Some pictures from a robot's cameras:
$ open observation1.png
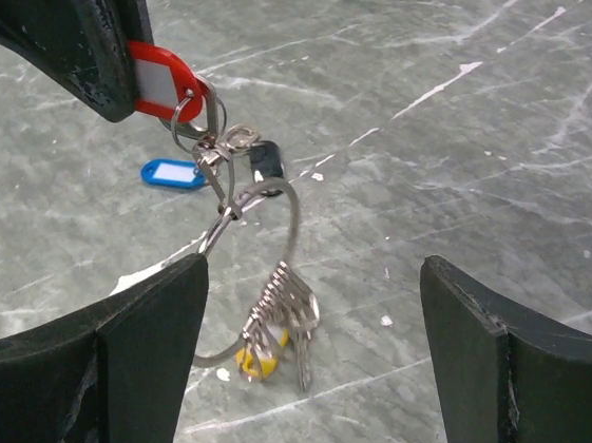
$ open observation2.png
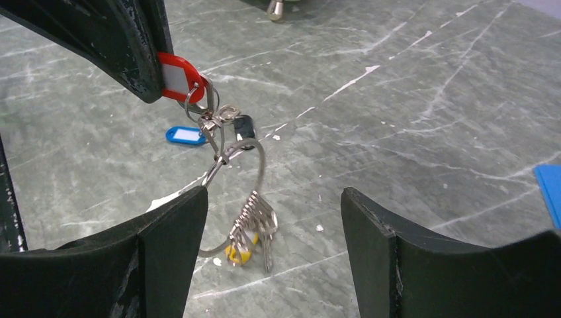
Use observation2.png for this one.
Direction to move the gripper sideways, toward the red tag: left.
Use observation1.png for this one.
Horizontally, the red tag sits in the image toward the left.
